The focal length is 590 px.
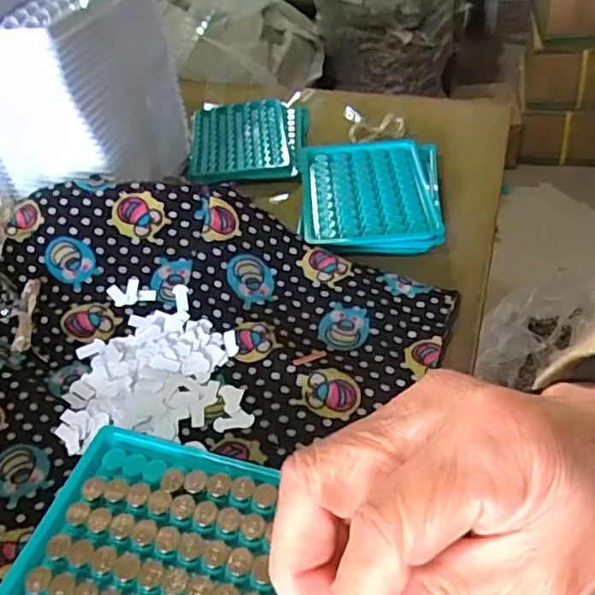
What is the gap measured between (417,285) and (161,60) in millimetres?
266

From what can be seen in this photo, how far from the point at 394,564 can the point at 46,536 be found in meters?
0.187

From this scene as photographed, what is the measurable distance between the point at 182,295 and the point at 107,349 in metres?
0.056

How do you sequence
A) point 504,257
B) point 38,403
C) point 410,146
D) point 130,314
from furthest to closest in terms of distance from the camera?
1. point 504,257
2. point 410,146
3. point 130,314
4. point 38,403

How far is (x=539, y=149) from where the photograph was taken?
5.729 ft

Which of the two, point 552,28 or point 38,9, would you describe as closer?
point 38,9

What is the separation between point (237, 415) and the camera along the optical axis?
32.7cm

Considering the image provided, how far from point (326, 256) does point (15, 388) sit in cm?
20.8

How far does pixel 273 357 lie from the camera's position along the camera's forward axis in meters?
0.350

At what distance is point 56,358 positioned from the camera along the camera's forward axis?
14.57 inches

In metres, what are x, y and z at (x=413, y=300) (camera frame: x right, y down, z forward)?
(0.074, 0.002, 0.379)

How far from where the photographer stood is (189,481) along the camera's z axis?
281 mm

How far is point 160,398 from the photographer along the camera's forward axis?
33.5cm

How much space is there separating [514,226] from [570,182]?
0.297 meters

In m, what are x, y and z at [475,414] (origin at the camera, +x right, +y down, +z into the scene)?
(0.047, 0.031, 0.157)

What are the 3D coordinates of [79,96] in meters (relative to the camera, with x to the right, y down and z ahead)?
(-0.138, -0.127, 0.376)

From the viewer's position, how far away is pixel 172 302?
376 mm

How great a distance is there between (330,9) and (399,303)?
4.835ft

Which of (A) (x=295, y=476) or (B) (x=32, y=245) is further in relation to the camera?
(B) (x=32, y=245)

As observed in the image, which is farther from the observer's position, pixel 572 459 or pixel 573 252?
pixel 573 252

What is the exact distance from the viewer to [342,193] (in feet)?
1.486

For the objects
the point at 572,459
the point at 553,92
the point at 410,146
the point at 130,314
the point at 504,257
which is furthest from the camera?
the point at 553,92

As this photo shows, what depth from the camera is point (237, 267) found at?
38.4 cm
